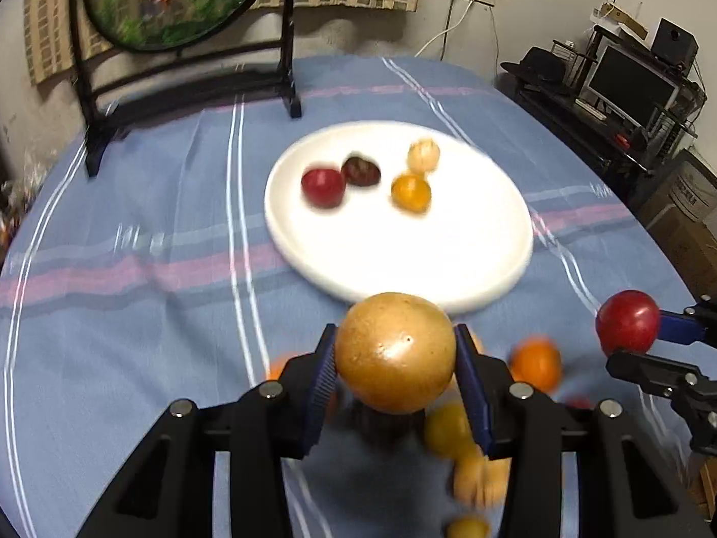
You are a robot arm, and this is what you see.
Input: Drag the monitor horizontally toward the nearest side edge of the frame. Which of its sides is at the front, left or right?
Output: Right.
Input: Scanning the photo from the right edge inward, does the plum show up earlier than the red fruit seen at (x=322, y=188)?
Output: Yes.
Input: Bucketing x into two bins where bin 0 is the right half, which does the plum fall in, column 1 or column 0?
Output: Column 0.
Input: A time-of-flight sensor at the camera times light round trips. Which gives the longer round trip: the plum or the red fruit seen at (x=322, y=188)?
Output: The red fruit.
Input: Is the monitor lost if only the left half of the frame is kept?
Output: Yes.
